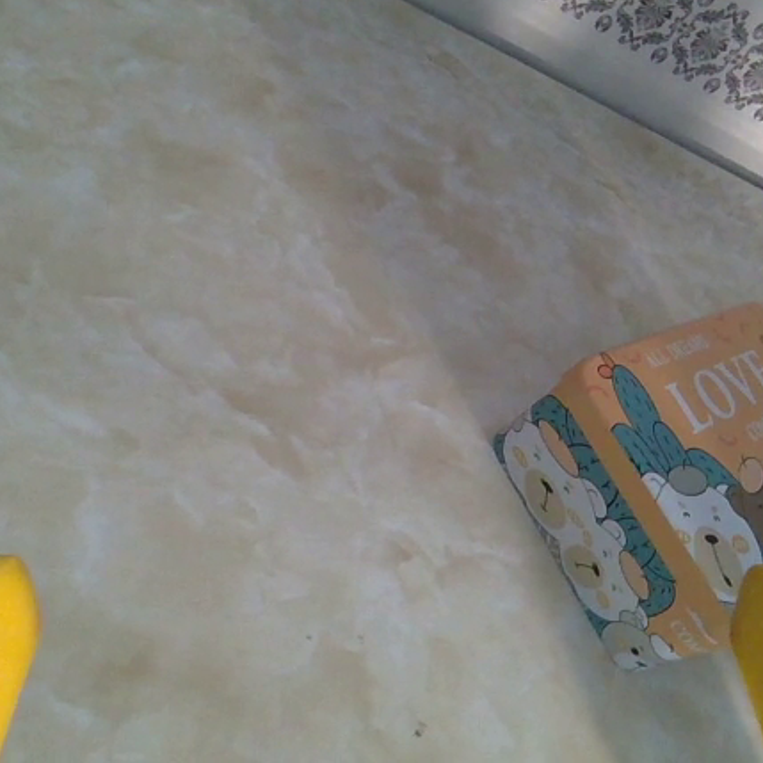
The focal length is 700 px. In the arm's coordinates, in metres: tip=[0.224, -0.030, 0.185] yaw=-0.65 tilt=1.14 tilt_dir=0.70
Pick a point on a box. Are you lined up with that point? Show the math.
Box: pixel (694, 456)
Spot straight below the gripper: (146, 746)
Offset right in the image: about 0.194 m
Offset up in the image: about 0.111 m
Image right, in the arm's axes = (cos(yaw), sin(yaw)) = (cos(-0.65), sin(-0.65)) = (0.796, -0.605)
Image up, in the arm's axes = (-sin(yaw), cos(yaw)) = (0.605, 0.796)
Move = offset right * image right + offset up * image up = 0.194 * (0.796, -0.605) + 0.111 * (0.605, 0.796) = (0.222, -0.029) m
Goal = tip + move = (0.224, -0.030) + (0.222, -0.029) = (0.446, -0.059) m
Distance to move = sqrt(0.222^2 + (-0.029)^2) = 0.224 m
Lined up (within 0.02 m)? 0.224 >= 0.02, so no
